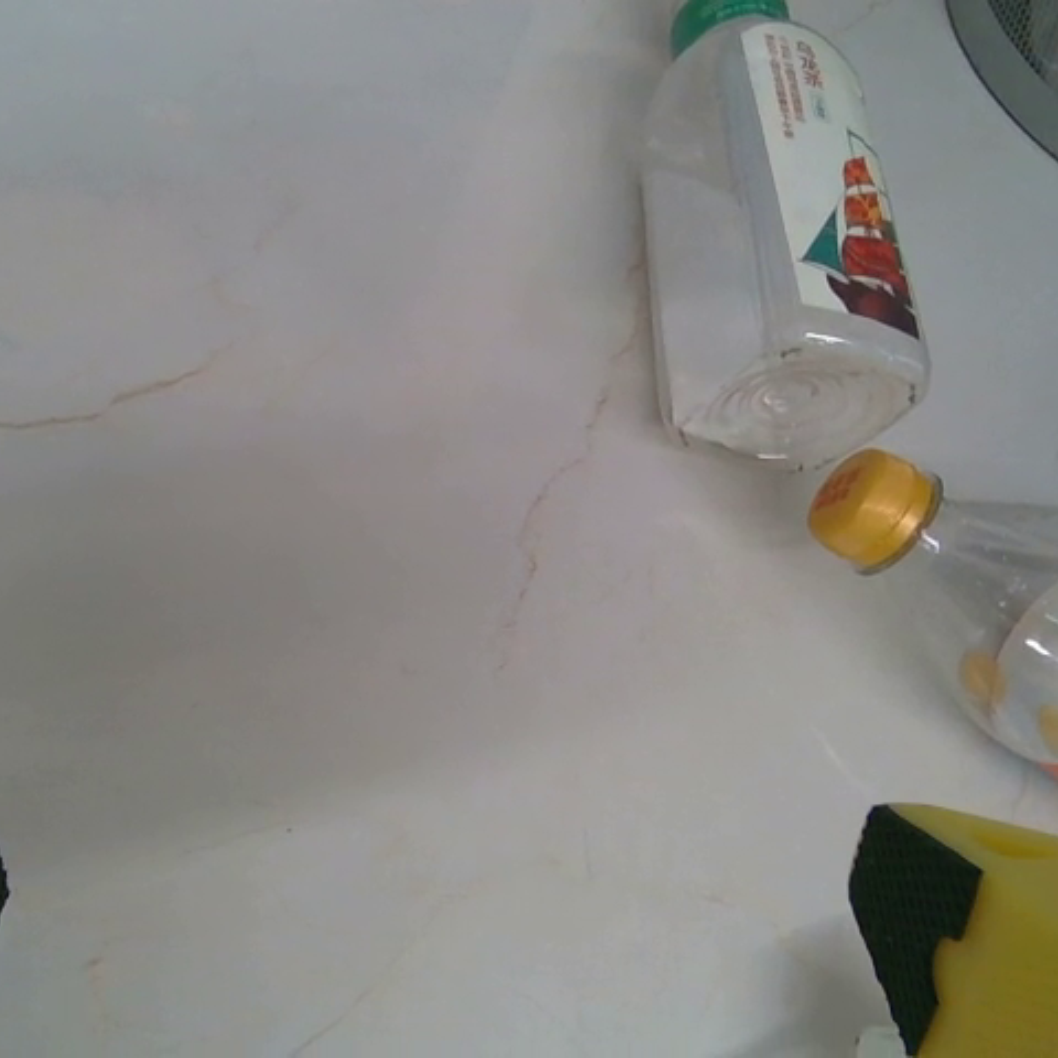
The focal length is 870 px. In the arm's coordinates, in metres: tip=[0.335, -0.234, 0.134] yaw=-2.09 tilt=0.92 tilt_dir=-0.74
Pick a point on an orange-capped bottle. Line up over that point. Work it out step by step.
Orange-capped bottle: at (1021, 642)
Where the gripper would land: (286, 894)
Gap right in the image ≈ 0.198 m
Gap up in the image ≈ 0.063 m
Image right, in the arm's axes = (cos(yaw), sin(yaw)) = (cos(-2.09), sin(-2.09)) = (-0.496, -0.868)
Image up, in the arm's axes = (-sin(yaw), cos(yaw)) = (0.868, -0.496)
Move = gap right × image right + gap up × image up = 0.198 × (-0.496, -0.868) + 0.063 × (0.868, -0.496) = (-0.044, -0.203) m
Target = tip + move = (0.335, -0.234) + (-0.044, -0.203) = (0.291, -0.437) m
Length of the move = √((-0.044)² + (-0.203)²) = 0.208 m
Lined up before the move (within 0.02 m)? 0.208 ≥ 0.02, so no
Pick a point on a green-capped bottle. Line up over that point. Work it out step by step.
Green-capped bottle: at (781, 219)
Where the gripper would land: (286, 894)
Gap right in the image ≈ 0.112 m
Gap up in the image ≈ 0.160 m
Image right, in the arm's axes = (cos(yaw), sin(yaw)) = (cos(-2.09), sin(-2.09)) = (-0.496, -0.868)
Image up, in the arm's axes = (-sin(yaw), cos(yaw)) = (0.868, -0.496)
Move = gap right × image right + gap up × image up = 0.112 × (-0.496, -0.868) + 0.160 × (0.868, -0.496) = (0.083, -0.177) m
Target = tip + move = (0.335, -0.234) + (0.083, -0.177) = (0.418, -0.411) m
Length of the move = √(0.083² + (-0.177)²) = 0.195 m
Lined up before the move (within 0.02 m)? 0.195 ≥ 0.02, so no
